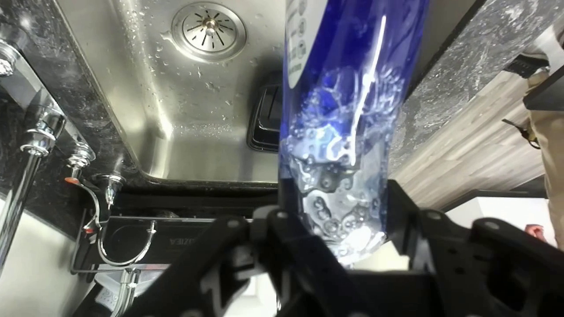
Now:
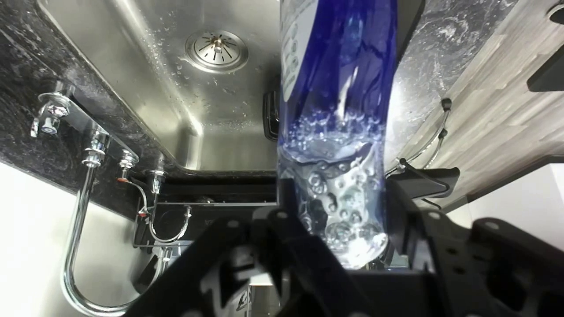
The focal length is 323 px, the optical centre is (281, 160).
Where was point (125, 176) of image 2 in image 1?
[76, 176]
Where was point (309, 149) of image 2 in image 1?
moved
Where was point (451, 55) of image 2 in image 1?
[503, 45]
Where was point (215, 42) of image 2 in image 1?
[207, 23]
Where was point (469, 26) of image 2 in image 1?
[538, 8]
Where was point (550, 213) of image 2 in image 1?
hidden
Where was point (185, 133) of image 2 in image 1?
[151, 134]
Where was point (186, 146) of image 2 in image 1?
[152, 150]
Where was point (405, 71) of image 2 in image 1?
[448, 61]
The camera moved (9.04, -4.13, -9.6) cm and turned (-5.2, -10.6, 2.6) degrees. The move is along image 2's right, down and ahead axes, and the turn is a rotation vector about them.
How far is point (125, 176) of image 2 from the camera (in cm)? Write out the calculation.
Match in image 1: (76, 176)
Lens distortion: small
Corrected for the turn = (76, 176) rotated by (5.2, 10.6, -2.6) degrees = (152, 154)
Shift in x = 152 − 125 = 27 px
Pixels from centre = 152 − 281 = -129 px
Depth = (focal length × move right − pixels from centre × move ahead) ÷ shift = (323 × 9.04 − (-129) × (-9.6)) ÷ 27 = (2919.92 − 1238.4) ÷ 27 = 1681.52 ÷ 27 = 62.3 cm
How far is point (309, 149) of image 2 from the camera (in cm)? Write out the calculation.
Match in image 1: it moved, so can't triangulate
Estimated depth ≈ 15.1 cm
